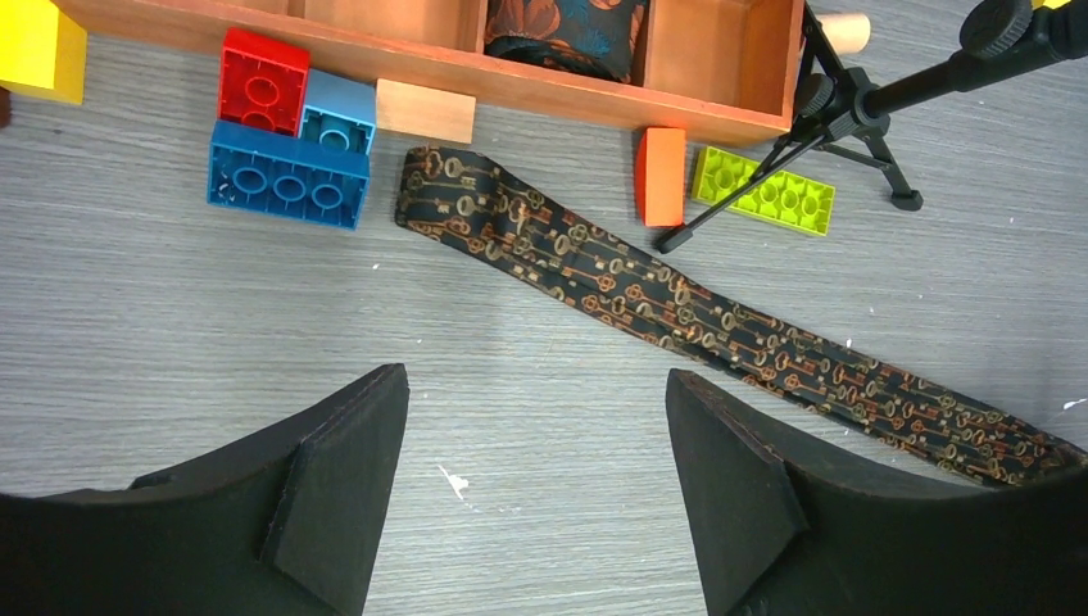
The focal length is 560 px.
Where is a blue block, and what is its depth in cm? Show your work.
Location: (281, 176)
Opposite edges: (277, 214), (295, 139)
Size in pixels = sqrt((295 - 277)^2 + (214 - 139)^2) = 77 px
Actual size: about 3.6 cm
Distance = focal length * actual size / size in pixels = 560 * 3.6 / 77 = 26.2 cm
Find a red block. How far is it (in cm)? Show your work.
Location: (266, 64)
Opposite edges: (254, 127), (269, 38)
Size in pixels = sqrt((269 - 254)^2 + (127 - 38)^2) = 90 px
Actual size: about 3.7 cm
Distance = focal length * actual size / size in pixels = 560 * 3.7 / 90 = 23.0 cm
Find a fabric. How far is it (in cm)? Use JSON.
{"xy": [565, 35], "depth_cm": 23.4}
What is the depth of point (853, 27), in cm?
33.8
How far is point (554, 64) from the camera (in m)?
0.272
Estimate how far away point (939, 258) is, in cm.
39.9
